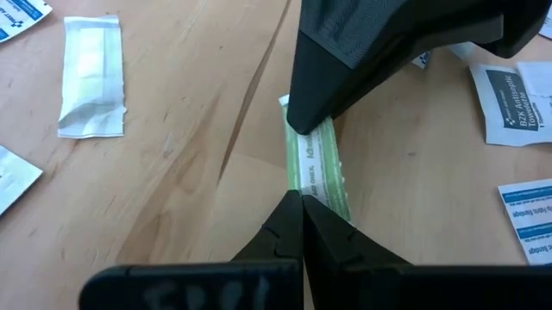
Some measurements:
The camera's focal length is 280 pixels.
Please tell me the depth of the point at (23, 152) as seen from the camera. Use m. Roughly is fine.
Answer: ~0.10 m.
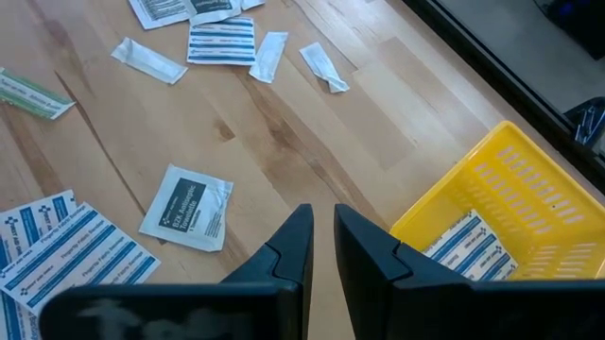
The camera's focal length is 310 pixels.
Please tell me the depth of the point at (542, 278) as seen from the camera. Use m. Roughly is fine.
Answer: ~0.23 m.
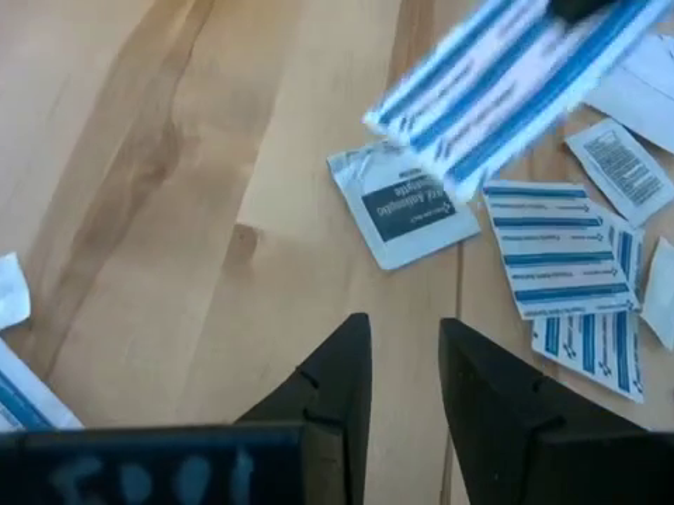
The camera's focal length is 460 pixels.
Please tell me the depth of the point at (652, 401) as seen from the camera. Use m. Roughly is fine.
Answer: ~0.17 m.
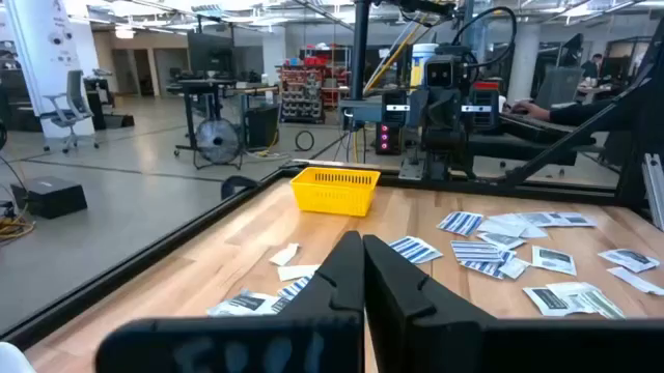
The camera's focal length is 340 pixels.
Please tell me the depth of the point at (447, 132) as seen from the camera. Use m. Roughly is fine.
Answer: ~0.69 m.
